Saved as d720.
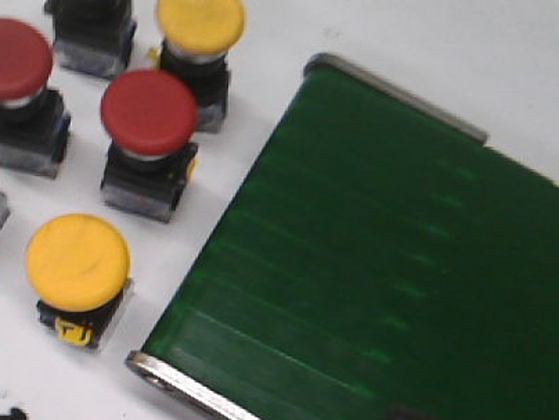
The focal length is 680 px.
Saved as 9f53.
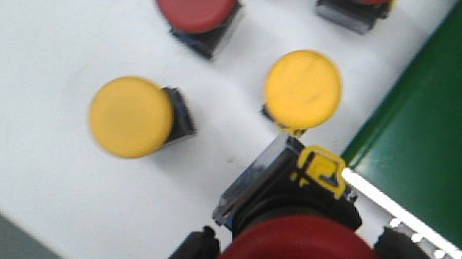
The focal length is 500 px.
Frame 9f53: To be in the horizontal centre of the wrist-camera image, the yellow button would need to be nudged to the right.
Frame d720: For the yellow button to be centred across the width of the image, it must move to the right.
